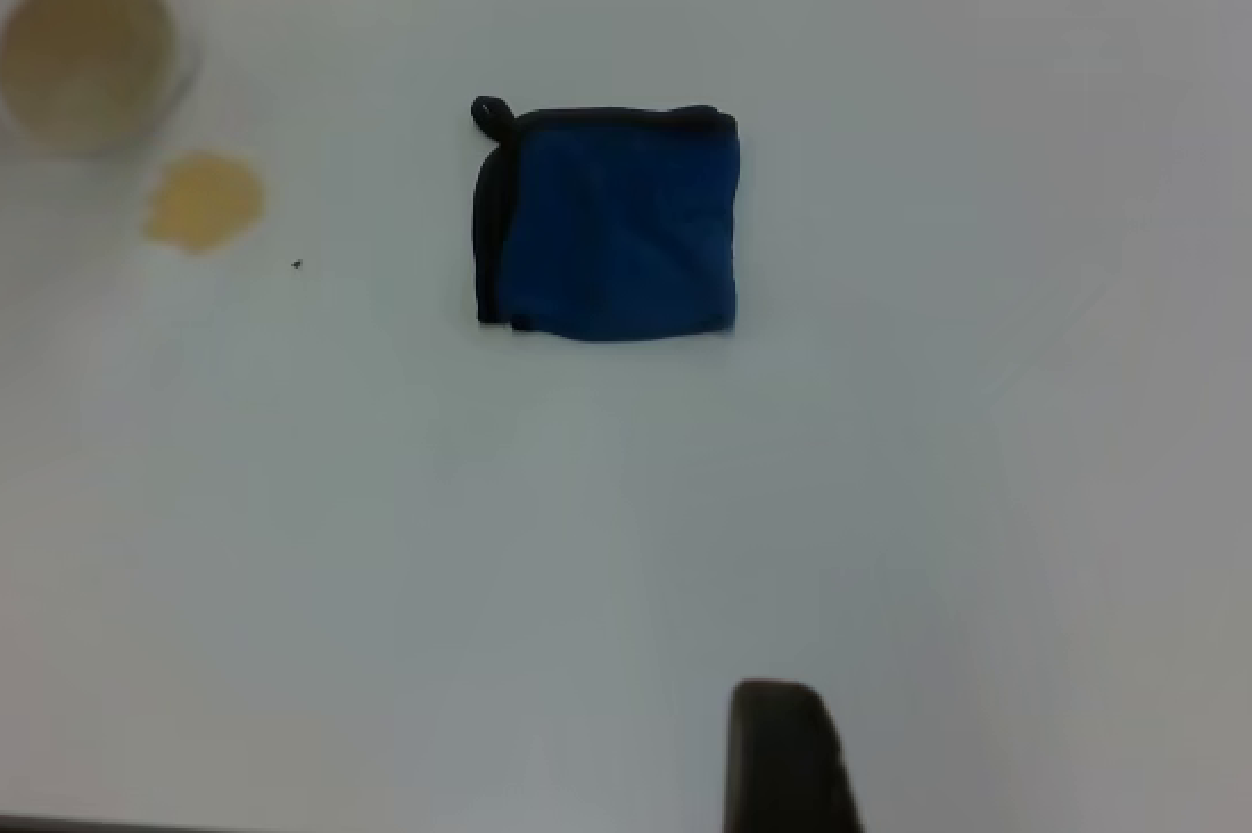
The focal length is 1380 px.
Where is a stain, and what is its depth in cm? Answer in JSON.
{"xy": [203, 203], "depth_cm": 60.7}
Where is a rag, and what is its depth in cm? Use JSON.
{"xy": [613, 219], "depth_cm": 57.8}
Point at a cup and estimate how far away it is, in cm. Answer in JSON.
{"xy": [73, 58], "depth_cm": 61.7}
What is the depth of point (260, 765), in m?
0.48
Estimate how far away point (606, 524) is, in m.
0.52
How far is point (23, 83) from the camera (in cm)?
60.3
